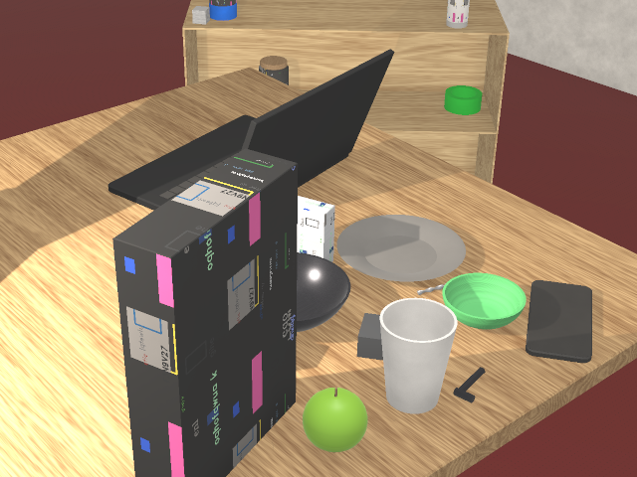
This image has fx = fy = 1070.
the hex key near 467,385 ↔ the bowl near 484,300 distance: 17 cm
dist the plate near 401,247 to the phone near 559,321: 24 cm
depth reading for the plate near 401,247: 140 cm
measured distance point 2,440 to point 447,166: 80 cm
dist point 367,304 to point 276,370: 25 cm
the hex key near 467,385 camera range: 115 cm
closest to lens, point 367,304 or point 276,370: point 276,370
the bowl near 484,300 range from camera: 129 cm
